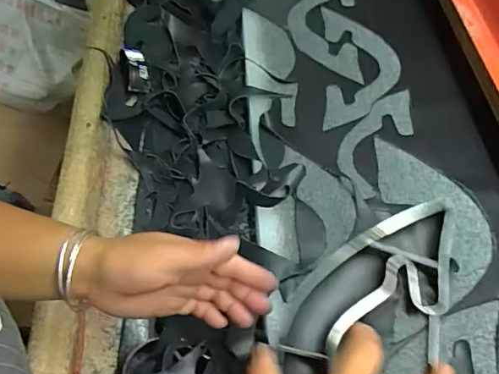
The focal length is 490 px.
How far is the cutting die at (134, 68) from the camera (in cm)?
68.0
